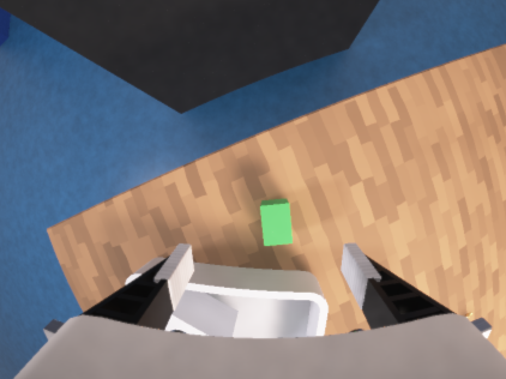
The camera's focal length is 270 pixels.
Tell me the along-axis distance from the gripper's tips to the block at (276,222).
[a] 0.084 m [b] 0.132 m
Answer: [a] 0.084 m
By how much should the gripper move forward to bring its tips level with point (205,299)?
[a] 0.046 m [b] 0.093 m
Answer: [b] 0.093 m
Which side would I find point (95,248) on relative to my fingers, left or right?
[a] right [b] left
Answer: [b] left
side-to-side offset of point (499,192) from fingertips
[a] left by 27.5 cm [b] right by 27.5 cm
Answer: [b] right by 27.5 cm
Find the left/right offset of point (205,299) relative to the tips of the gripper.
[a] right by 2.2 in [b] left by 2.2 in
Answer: [b] left by 2.2 in
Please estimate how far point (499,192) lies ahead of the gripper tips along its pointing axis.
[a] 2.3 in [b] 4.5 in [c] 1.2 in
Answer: [b] 4.5 in
